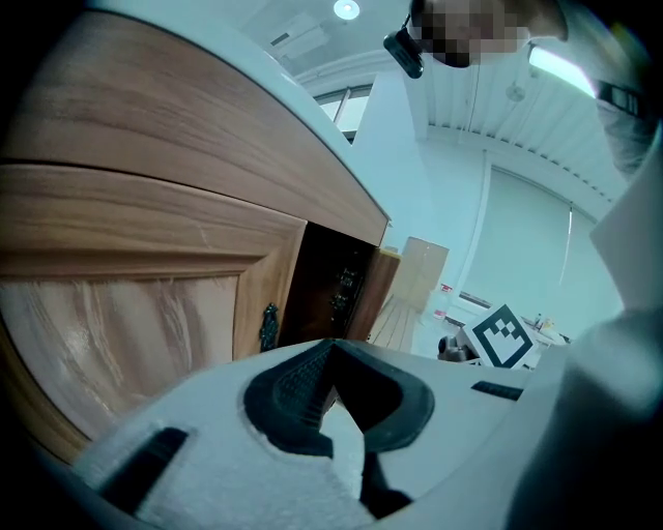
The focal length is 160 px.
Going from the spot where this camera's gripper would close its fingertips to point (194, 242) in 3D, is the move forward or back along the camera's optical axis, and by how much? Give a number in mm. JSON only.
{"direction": "back", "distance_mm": 24}

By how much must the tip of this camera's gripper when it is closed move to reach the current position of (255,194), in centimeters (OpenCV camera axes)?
(-6.0, -10.0, -1.3)

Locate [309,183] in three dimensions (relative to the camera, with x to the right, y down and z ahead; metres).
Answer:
(-0.020, -0.071, 0.131)

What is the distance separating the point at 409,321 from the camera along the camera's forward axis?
1445mm

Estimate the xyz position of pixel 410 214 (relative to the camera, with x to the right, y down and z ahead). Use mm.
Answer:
(1187, -708, 2146)

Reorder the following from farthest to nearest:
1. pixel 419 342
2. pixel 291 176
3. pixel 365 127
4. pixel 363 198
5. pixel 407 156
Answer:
pixel 365 127
pixel 407 156
pixel 419 342
pixel 363 198
pixel 291 176

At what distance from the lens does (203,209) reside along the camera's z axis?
8.3 cm

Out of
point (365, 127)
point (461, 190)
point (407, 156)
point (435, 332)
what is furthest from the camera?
point (365, 127)

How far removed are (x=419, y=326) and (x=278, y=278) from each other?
1.67 meters

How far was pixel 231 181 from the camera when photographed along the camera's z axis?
8.7 centimetres

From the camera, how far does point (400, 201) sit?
7.276 ft

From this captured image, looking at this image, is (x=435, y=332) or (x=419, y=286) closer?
(x=435, y=332)

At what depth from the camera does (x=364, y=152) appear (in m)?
2.47

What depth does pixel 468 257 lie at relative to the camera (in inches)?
68.54

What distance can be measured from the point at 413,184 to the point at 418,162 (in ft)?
1.34

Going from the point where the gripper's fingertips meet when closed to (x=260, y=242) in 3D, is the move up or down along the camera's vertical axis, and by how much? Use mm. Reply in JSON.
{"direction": "up", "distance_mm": 68}

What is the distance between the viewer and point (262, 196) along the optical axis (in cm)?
10.1

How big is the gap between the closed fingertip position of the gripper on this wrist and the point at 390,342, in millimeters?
1088

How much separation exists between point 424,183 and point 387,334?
86.64 inches

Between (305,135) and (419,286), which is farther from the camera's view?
(419,286)

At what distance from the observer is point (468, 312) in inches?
67.36

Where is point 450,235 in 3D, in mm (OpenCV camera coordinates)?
(1667, -373, 1877)

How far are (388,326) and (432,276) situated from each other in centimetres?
127.2

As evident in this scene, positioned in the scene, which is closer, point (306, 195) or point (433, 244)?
point (306, 195)

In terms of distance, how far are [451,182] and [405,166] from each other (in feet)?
2.46

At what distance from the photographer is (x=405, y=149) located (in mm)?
2114

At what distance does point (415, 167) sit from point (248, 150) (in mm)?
2791
